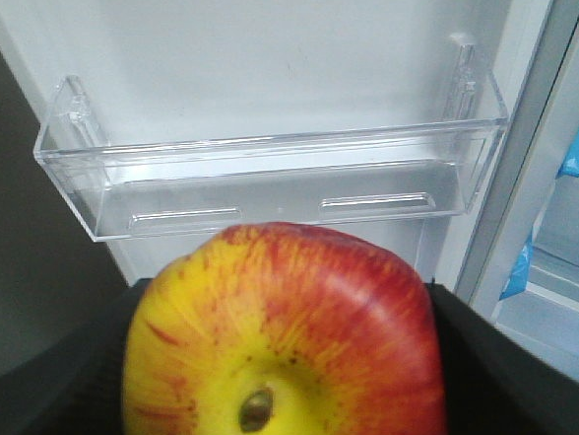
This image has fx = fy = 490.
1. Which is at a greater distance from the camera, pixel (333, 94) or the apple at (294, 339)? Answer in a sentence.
I think pixel (333, 94).
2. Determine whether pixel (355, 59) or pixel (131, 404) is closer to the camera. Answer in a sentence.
Pixel (131, 404) is closest.
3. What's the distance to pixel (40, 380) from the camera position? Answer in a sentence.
That's 7.7 centimeters.
